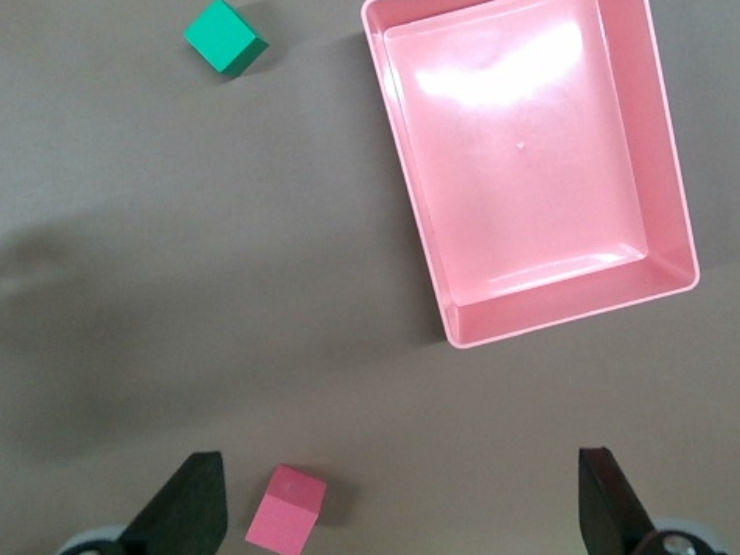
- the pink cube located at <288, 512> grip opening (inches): 2.3
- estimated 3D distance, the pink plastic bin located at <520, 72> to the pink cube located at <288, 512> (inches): 20.4
